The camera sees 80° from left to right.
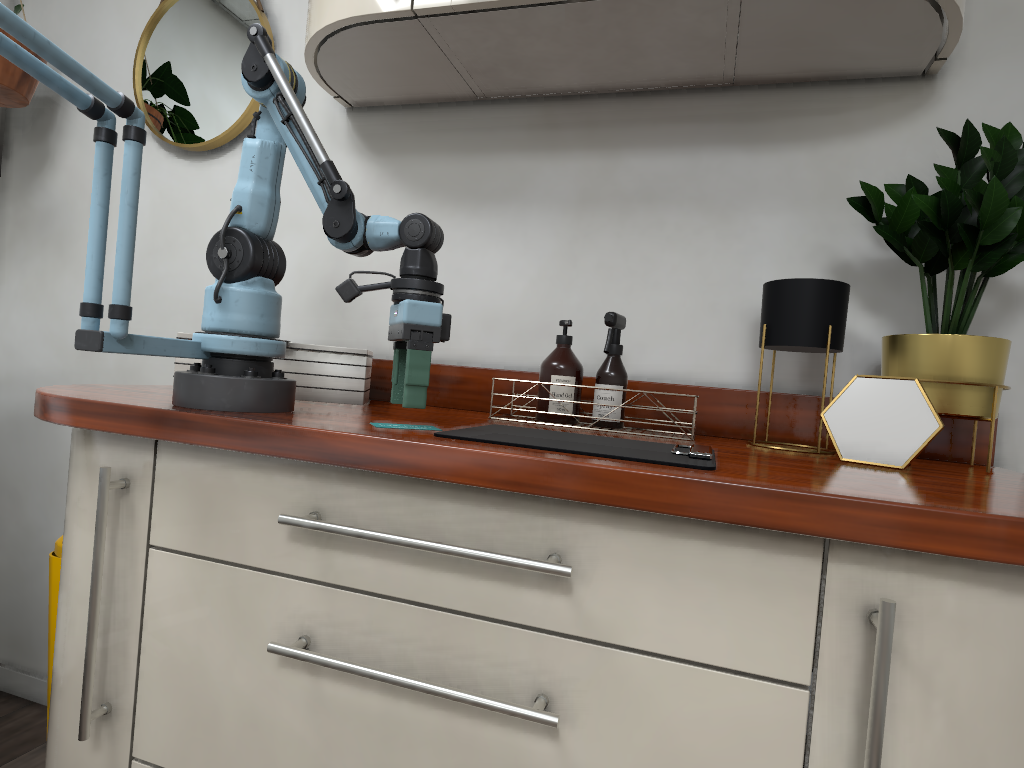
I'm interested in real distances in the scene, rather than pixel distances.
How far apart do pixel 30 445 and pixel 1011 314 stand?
7.462ft

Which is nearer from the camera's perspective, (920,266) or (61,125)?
(920,266)

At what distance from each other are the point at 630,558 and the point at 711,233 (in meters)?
0.752

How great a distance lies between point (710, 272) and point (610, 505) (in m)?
0.708

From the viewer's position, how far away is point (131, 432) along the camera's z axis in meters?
0.776

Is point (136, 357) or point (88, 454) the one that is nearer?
point (88, 454)

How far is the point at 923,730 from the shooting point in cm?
54.3

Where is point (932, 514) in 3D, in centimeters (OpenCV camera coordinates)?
(35.3, 10.9, 51.3)

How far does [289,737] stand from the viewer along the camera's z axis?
0.740m

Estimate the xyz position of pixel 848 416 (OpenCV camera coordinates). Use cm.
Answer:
(47.6, 4.6, 86.4)

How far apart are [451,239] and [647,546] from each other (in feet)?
2.910

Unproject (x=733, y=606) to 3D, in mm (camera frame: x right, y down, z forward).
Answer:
(214, 215, 591)

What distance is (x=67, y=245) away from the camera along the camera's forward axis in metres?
1.654

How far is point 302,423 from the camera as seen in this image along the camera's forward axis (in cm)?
73.5

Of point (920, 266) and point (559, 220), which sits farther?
point (559, 220)

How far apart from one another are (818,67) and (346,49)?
845mm

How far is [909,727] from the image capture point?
0.546m

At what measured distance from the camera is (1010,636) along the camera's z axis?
0.535 metres

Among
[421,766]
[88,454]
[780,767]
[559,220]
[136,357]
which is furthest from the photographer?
[136,357]

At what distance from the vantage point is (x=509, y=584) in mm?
659

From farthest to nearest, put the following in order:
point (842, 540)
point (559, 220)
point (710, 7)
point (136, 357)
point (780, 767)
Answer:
point (136, 357)
point (559, 220)
point (710, 7)
point (780, 767)
point (842, 540)

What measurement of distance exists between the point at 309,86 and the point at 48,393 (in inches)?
36.88

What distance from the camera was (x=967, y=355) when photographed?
2.836 ft
